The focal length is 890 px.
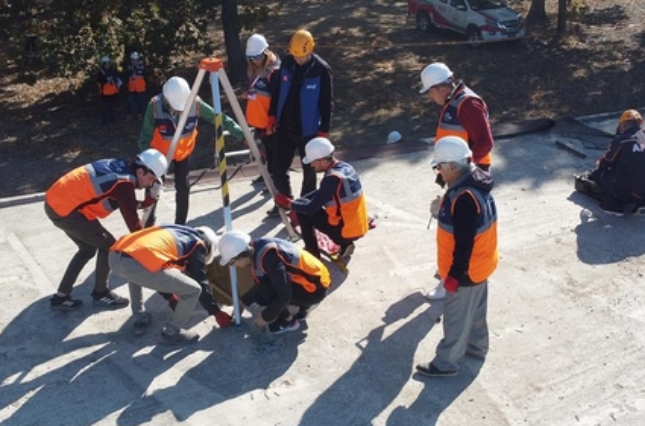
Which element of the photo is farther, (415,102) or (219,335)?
(415,102)

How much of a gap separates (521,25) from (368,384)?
1379 centimetres

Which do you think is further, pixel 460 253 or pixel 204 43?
pixel 204 43

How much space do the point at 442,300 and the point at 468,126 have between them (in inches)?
58.8

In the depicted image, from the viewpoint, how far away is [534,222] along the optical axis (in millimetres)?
9008

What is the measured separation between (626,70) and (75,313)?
483 inches

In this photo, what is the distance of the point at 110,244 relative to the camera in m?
7.13

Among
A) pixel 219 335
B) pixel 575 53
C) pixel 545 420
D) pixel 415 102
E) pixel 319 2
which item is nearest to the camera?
pixel 545 420

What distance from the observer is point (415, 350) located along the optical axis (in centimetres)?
685

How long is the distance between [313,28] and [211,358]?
1505 centimetres

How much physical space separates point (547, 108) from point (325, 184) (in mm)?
7969

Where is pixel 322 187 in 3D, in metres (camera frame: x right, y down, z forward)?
(0.00, -0.21, 7.36)

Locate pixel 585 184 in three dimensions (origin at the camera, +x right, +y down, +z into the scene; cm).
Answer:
(283, -31, 951)

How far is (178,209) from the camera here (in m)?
8.63

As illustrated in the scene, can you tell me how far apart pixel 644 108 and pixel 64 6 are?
9.53 m

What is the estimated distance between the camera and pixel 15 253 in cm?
853

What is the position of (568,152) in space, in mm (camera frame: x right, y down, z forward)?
(3051, -752, 10952)

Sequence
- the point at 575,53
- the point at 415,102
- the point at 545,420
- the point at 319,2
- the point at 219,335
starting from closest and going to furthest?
the point at 545,420 < the point at 219,335 < the point at 415,102 < the point at 575,53 < the point at 319,2

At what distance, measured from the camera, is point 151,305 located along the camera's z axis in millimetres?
7553

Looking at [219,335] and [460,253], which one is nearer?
[460,253]

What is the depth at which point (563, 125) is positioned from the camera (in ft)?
39.3

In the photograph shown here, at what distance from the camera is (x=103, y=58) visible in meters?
14.1

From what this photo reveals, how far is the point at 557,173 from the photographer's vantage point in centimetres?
1029
